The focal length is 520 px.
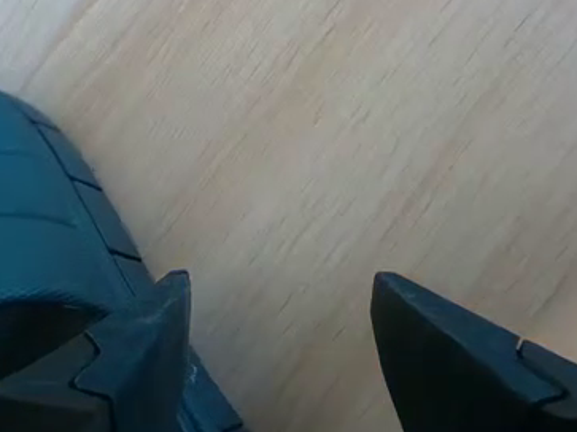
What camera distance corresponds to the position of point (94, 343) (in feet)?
0.227

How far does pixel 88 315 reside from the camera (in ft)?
0.361

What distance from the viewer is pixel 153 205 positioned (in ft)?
0.445

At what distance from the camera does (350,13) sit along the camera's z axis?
125mm

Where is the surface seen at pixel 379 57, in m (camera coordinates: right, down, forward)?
(0.021, -0.037, 0.122)

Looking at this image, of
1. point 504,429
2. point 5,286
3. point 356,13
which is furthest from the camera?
point 356,13

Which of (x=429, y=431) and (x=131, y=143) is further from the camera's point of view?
(x=131, y=143)

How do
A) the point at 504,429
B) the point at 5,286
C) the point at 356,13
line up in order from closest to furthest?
the point at 504,429 < the point at 5,286 < the point at 356,13

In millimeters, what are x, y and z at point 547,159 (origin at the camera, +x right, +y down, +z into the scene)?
(52, -12, 111)

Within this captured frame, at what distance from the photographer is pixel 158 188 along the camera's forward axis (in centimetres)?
13.6

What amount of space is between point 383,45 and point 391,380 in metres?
0.074

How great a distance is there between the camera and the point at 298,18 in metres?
0.129

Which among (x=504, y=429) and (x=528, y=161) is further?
(x=528, y=161)

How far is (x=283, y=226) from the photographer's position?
4.91 inches

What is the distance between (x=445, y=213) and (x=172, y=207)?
67 millimetres

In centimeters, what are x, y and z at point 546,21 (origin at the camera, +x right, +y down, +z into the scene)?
(5.3, -4.1, 11.4)

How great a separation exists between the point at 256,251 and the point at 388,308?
38 millimetres

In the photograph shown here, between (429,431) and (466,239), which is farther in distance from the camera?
(466,239)

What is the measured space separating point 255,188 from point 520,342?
0.226ft

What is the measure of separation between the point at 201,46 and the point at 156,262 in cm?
5.9

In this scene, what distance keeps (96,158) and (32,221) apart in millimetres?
33

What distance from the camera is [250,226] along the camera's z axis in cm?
12.7

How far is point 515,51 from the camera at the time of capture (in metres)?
0.115
